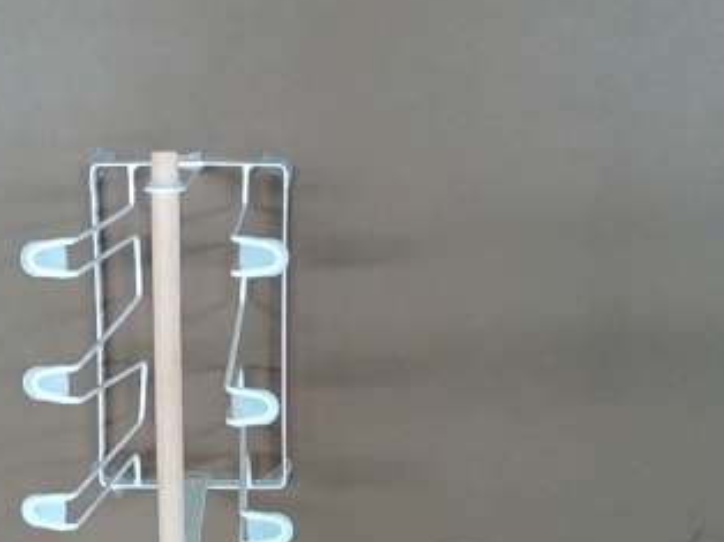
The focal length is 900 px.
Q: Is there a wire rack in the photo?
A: Yes, there is.
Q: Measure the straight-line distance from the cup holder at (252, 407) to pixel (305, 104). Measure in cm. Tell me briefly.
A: Looks like 22.5 cm.
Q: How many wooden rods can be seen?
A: Just one.
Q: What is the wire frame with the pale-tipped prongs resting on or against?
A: It is against a plain brownish-grey surface.
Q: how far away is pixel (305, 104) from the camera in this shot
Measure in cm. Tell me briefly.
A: That's 59.5 cm.
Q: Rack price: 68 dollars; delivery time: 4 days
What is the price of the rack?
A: 68 dollars
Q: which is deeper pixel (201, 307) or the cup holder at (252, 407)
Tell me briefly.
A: Pixel (201, 307) is farther.
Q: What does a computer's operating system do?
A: It manages the computer's hardware and lets other programs run.
